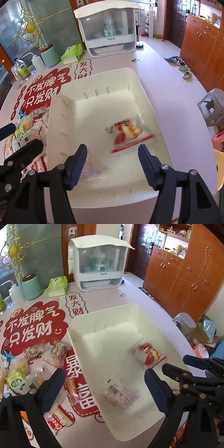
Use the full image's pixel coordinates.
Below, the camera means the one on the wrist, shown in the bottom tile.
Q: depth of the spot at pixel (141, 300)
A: I'd estimate 51.4 cm.
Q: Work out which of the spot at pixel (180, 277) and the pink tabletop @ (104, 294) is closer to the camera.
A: The pink tabletop @ (104, 294) is nearer the lens.
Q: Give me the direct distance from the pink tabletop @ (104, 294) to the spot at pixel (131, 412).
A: Somewhere around 49.5 cm.
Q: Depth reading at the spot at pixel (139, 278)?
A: Around 256.6 cm.
